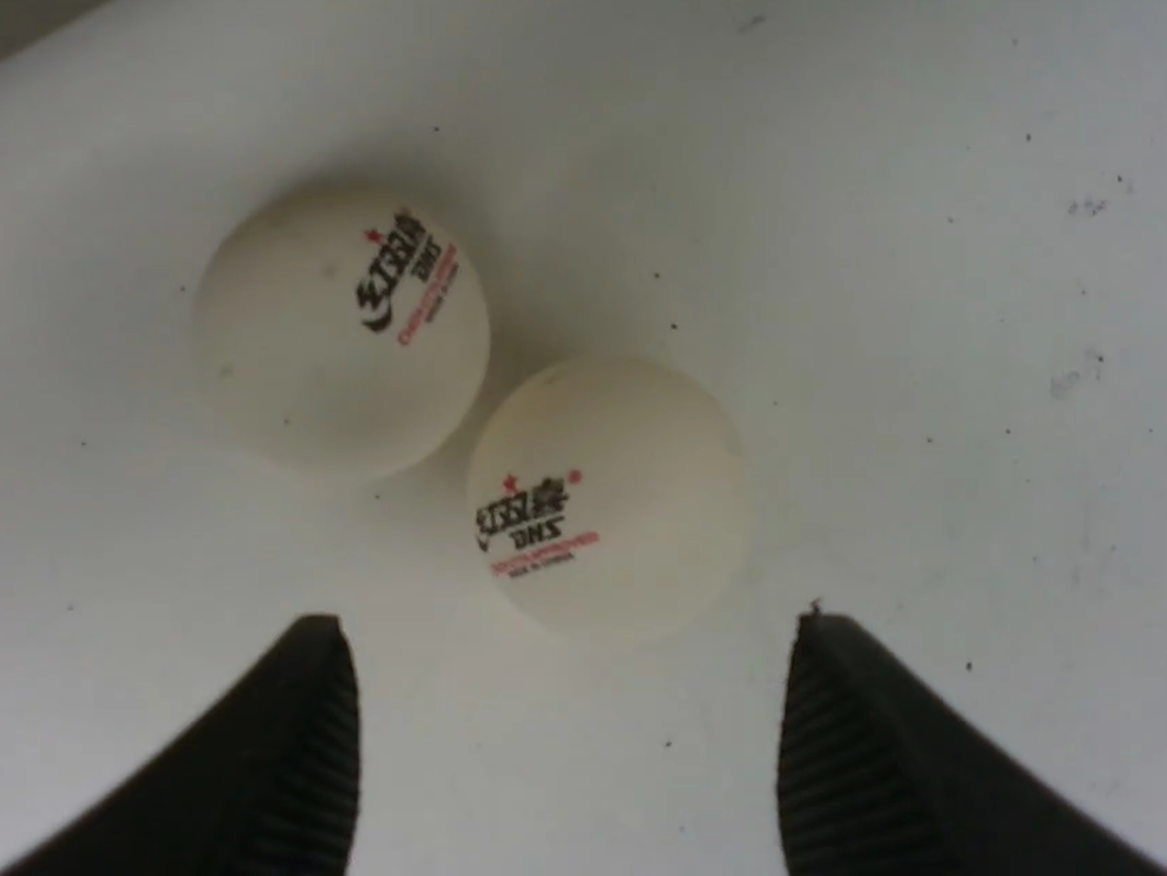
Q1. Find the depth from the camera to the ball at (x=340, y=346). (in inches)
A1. 5.9 in

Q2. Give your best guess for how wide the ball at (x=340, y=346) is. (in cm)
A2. 3.7 cm

